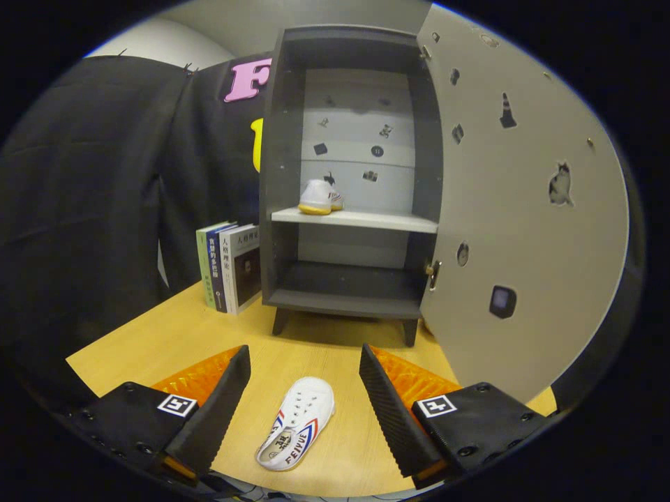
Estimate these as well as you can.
1. Using depth, how far is the surface at [128, 296] from the point at pixel [166, 335] (m)? Reply in plain English.
Estimated: 0.431m.
2. Next, the distance between the shoe cabinet at pixel [347, 279] and the mid shelf at pixel [361, 220]. (in m) Reply in plain English.
They're about 0.223m apart.
3. The mid shelf at pixel [361, 220] and the shoe cabinet at pixel [347, 279]: which is further from the camera? Reply in plain English.
the shoe cabinet
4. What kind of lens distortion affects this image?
Fisheye, with dark rounded edges
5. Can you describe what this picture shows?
A gripper with orange and black jaws reaches toward a white shoe on a wooden surface, in front of an open gray cabinet holding more white footwear, with books standing to the left.
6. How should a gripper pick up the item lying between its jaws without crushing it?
Gently, by its sides
